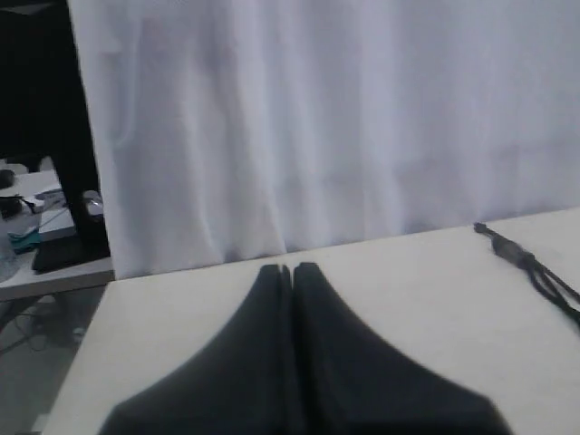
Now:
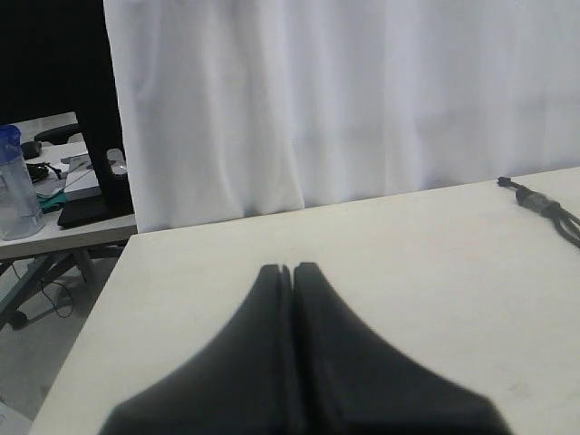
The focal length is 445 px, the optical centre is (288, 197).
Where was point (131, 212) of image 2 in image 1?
[109, 256]
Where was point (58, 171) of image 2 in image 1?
[32, 205]
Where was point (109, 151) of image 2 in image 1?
[85, 192]
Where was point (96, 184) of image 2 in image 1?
[71, 224]
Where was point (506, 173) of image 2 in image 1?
[482, 218]
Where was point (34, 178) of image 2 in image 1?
[7, 214]
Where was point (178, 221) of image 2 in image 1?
[157, 268]
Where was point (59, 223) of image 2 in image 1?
[34, 267]
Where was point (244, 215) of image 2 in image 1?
[224, 260]
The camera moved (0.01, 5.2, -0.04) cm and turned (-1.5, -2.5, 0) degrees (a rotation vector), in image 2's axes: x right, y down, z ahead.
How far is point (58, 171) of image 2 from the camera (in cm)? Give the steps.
In image 1: (32, 205)
Lens distortion: small
Without the rotation = (32, 205) rotated by (1.5, 2.5, 0) degrees = (57, 193)
Parallax in y = 193 − 171 = 22 px
Pixels from centre = 193 − 197 = -4 px
Depth = (focal length × move down − pixels from centre × move ahead) ÷ parallax = (445 × 5.2 − (-4) × (-0.04)) ÷ 22 = (2314 − 0.16) ÷ 22 = 2313.84 ÷ 22 = 105.2 cm
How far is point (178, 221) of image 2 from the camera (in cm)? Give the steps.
In image 1: (157, 268)
Lens distortion: small
Without the rotation = (157, 268) rotated by (1.5, 2.5, 0) degrees = (178, 255)
Parallax in y = 255 − 221 = 34 px
Pixels from centre = 255 − 197 = 58 px
Depth = (focal length × move down − pixels from centre × move ahead) ÷ parallax = (445 × 5.2 − 58 × (-0.04)) ÷ 34 = (2314 − (-2.32)) ÷ 34 = 2316.32 ÷ 34 = 68.1 cm
